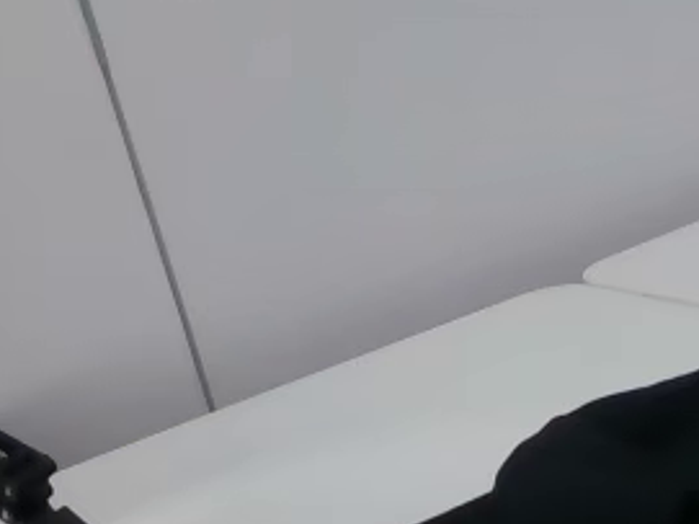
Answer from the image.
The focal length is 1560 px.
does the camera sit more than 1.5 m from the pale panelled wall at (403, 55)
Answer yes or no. No.
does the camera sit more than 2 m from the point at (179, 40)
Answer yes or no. No.
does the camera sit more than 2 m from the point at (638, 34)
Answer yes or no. No.
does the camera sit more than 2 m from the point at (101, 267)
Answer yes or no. No.
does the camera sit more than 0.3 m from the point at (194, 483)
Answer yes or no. Yes.
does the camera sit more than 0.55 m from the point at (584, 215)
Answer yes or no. Yes.
